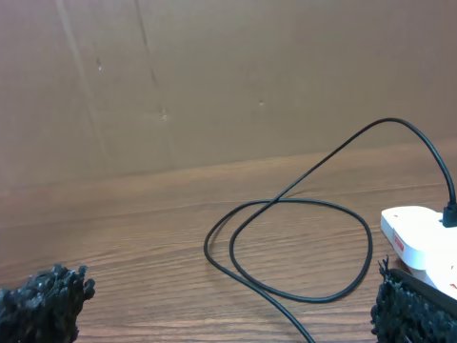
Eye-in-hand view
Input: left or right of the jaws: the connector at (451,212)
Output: I'd say right.
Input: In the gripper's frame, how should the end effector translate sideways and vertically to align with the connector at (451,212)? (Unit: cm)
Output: You'd move 20 cm to the right and 8 cm down.
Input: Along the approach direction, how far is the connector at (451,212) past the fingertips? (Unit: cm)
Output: The connector at (451,212) is 17 cm ahead.
